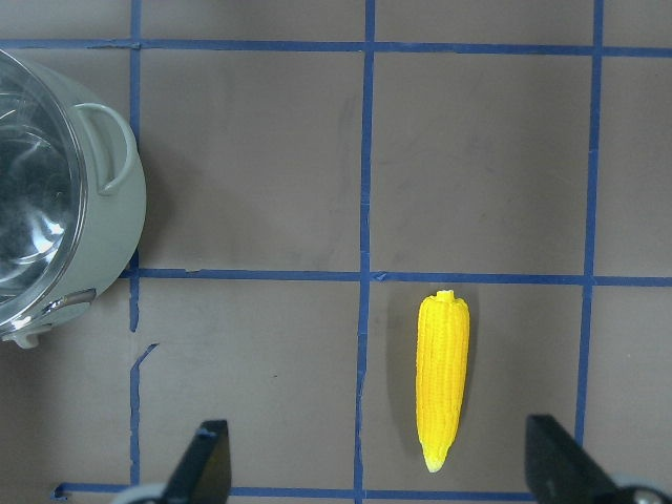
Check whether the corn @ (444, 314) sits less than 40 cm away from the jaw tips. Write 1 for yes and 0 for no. 1
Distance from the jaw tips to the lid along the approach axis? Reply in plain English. 30.9 cm from the fingertips.
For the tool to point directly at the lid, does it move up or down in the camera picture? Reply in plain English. Up, in the image.
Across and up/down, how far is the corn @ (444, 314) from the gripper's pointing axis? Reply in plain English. You'd move 8.8 cm right and 3.4 cm down.
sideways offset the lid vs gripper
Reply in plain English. For the lid: 29.5 cm left.
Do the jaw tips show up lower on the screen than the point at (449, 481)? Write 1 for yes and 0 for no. 0.
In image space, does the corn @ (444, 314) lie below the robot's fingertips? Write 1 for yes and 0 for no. 0.
